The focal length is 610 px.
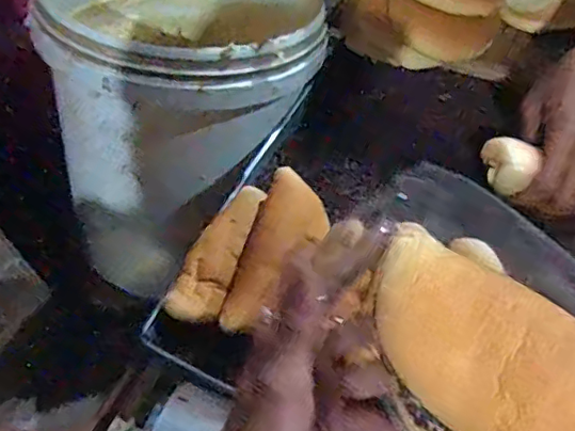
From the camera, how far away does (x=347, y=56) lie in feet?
2.137

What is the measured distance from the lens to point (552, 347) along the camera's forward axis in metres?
0.243

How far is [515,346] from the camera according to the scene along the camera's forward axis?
0.806 feet

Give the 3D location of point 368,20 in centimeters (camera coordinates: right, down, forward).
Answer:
(8.6, -20.7, 64.6)

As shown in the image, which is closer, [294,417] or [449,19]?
[294,417]

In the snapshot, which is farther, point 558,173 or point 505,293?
point 558,173

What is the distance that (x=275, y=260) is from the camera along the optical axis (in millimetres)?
570

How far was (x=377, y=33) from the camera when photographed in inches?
25.67

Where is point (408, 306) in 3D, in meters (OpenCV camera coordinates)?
(0.054, 0.041, 0.271)

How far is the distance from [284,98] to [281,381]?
0.411 metres

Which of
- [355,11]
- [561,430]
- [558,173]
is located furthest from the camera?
[355,11]

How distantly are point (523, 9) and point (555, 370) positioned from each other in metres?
0.602

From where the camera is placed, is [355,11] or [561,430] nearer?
[561,430]

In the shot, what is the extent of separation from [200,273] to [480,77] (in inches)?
15.28

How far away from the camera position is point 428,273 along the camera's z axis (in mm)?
273

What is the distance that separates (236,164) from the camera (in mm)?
644

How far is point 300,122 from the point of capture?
2.175 feet

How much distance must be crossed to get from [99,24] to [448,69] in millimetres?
423

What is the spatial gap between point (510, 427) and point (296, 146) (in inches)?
18.49

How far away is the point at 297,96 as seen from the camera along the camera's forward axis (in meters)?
0.645

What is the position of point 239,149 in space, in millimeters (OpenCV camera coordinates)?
(-50, -68, 634)

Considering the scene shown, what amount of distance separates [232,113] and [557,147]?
296 mm

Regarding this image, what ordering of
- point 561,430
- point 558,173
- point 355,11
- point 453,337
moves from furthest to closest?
point 355,11 → point 558,173 → point 453,337 → point 561,430
